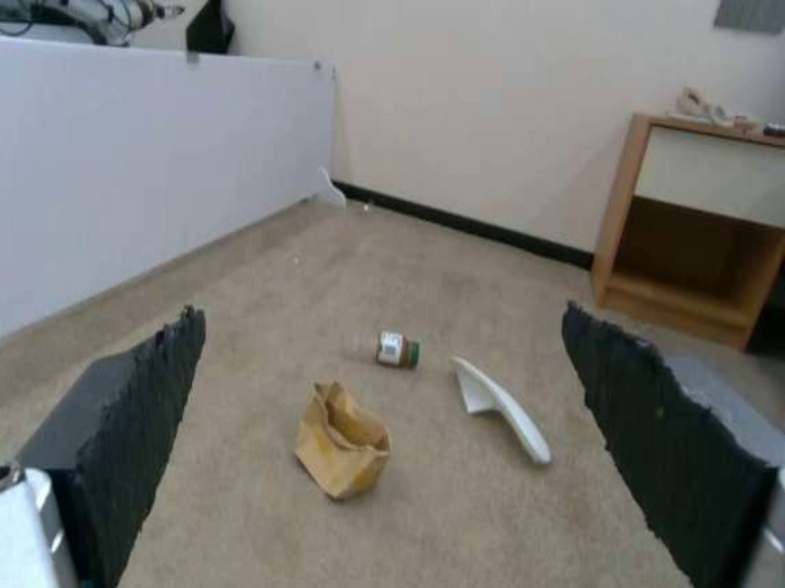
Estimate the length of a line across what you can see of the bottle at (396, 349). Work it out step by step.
Actual span ≈ 9.1 cm
Opposite edges: (377, 346), (418, 353)
Span in the image = sqrt((418 - 377)^2 + (353 - 346)^2) = 42 px
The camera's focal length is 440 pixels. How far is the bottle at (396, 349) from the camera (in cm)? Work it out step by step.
Distance from the camera = focal length * actual span / span in the image = 440 * 9.1 / 42 = 95.3 cm
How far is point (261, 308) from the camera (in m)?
1.111
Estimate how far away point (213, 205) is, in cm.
132.3
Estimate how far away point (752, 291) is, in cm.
126.4
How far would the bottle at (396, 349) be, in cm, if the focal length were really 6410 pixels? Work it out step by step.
Distance from the camera = focal length * actual span / span in the image = 6410 * 9.1 / 42 = 1388.8 cm
